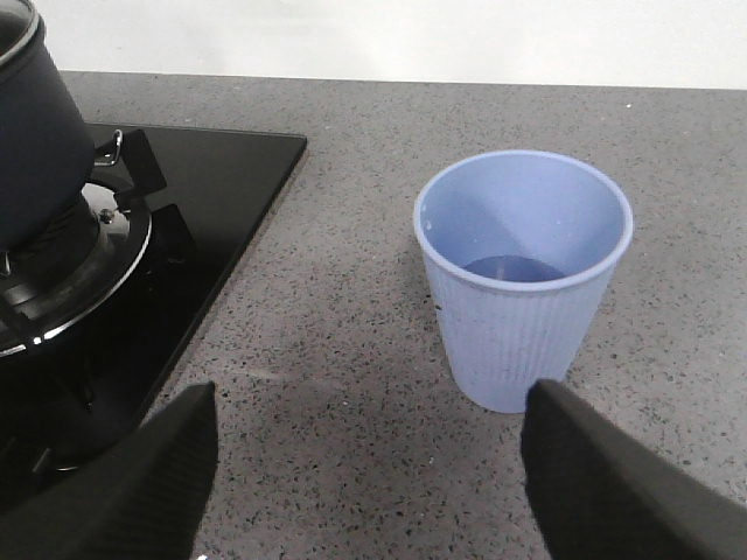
Q1. Which lies at a greater distance from the gripper's fingertips, the pot near x=44, y=140 or the lid near x=19, y=16?
a) the pot b) the lid
A1. b

Q2. Moving right, would the gripper be retreating from the light blue cup near x=535, y=221?
a) Yes b) No
A2. b

Q3. Select down or up: on screen, which way is the light blue cup near x=535, y=221 from the lid near x=19, y=16?
a) up b) down
A3. b

